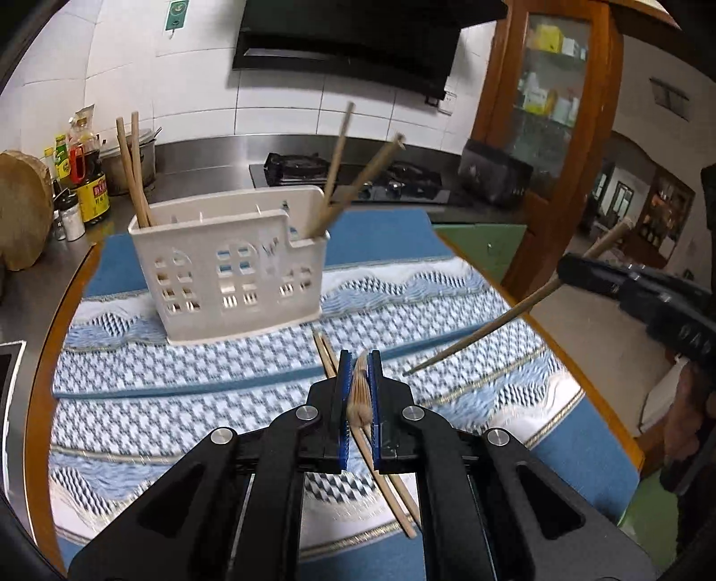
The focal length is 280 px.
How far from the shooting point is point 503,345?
34.8 cm

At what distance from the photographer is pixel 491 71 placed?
99.2 centimetres

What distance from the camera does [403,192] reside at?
2.888 ft

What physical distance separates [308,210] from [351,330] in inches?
5.81

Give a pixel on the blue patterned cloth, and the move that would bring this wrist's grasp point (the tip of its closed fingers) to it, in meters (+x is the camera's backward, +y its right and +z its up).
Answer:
[179,370], offset (-0.101, -0.187, -0.050)

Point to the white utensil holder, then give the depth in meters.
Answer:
[228, 272], 0.233 meters

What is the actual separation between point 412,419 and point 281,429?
39mm

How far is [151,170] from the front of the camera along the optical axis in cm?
64.9

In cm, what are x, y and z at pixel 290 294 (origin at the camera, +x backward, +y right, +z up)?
(-28.9, -7.6, -0.6)

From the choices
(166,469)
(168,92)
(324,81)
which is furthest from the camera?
(324,81)

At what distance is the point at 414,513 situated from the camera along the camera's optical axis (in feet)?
0.552

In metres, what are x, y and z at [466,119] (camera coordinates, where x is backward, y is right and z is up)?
(-1.185, 0.556, 0.901)

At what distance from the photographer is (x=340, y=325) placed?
1.074 ft

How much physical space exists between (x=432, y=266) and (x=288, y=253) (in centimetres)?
28.9

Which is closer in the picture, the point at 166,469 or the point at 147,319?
the point at 166,469

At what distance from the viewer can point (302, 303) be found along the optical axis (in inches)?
12.12

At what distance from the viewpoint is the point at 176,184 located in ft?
2.269

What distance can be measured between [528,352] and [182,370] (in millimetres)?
441

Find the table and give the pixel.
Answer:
(40, 357)

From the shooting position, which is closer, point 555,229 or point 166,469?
point 166,469
